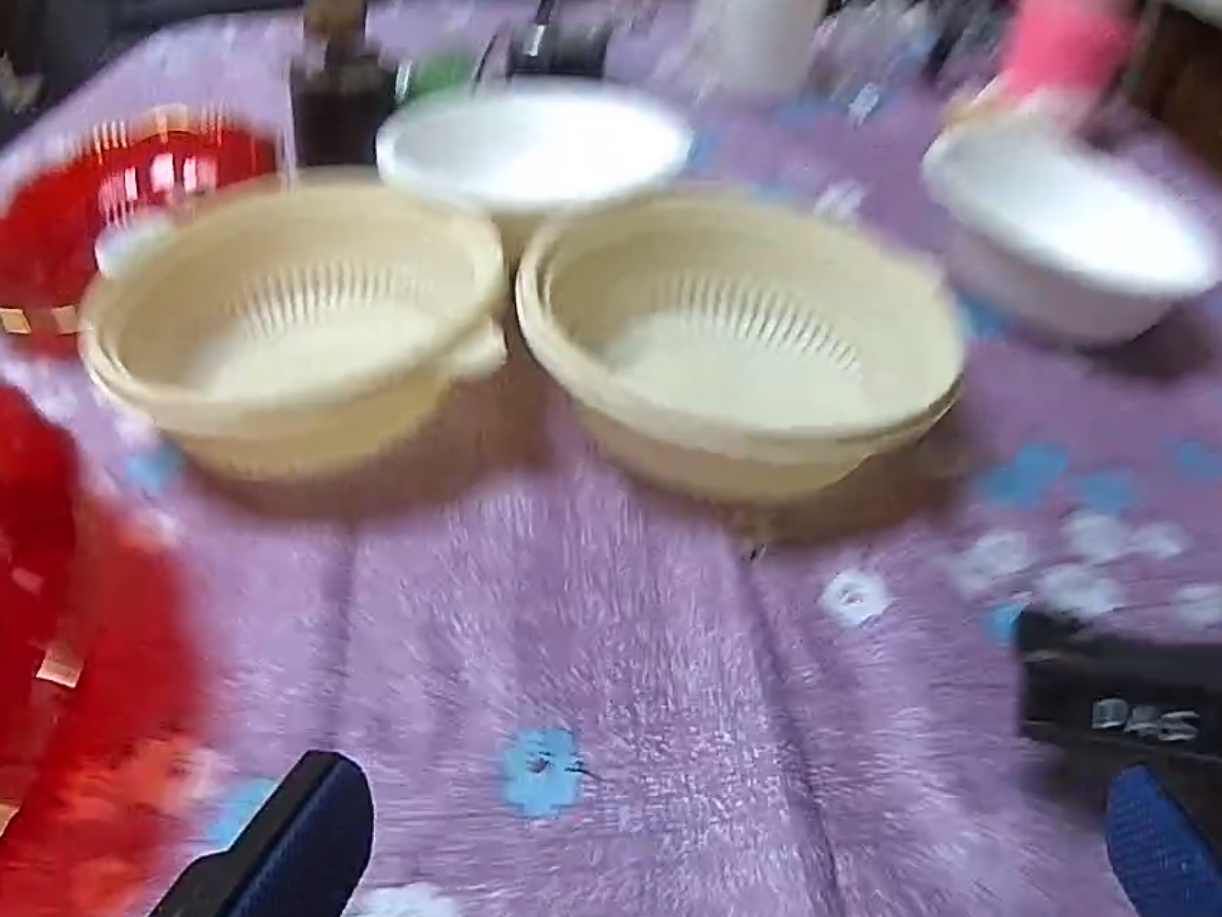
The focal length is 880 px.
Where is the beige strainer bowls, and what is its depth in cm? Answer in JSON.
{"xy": [732, 339], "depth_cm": 33.6}
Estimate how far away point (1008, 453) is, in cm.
31.8
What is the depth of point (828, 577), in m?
0.259
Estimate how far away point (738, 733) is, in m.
0.215
